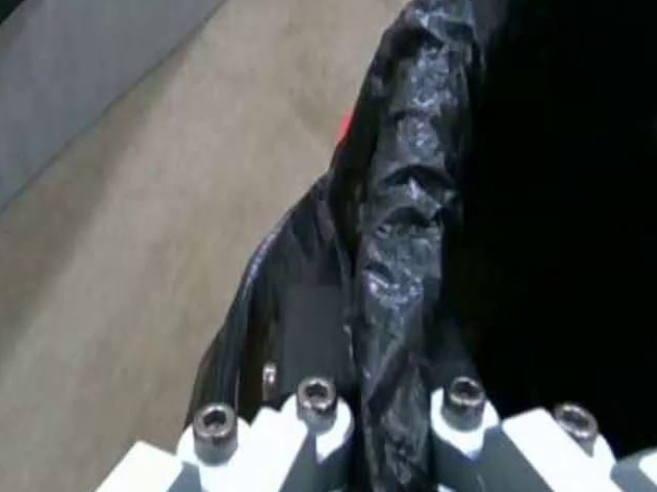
**Question:** What's the z-distance of pixel 68,409 from the camera?
Options: 69.8 centimeters | 99.5 centimeters | 49.0 centimeters | 141.9 centimeters
**Answer:** 49.0 centimeters

**Question:** How far back from the lens is pixel 136,250?
Options: 59.5 centimeters | 107.5 centimeters | 194.5 centimeters
**Answer:** 59.5 centimeters

**Question:** From this vantage point, how far off is pixel 420,424?
Options: 9.3 centimeters | 6.2 centimeters
**Answer:** 9.3 centimeters

**Question:** Give an estimate of the distance between pixel 73,113 and pixel 142,332.
Options: 24.8 centimeters | 35.9 centimeters
**Answer:** 24.8 centimeters

**Question:** How far is pixel 420,424 to pixel 68,409?
Options: 49.3 centimeters | 30.8 centimeters | 12.0 centimeters | 19.2 centimeters
**Answer:** 49.3 centimeters

**Question:** Tell me the distance from the viewpoint to pixel 73,113.
Options: 122.6 centimeters | 32.9 centimeters | 63.5 centimeters | 17.0 centimeters
**Answer:** 63.5 centimeters

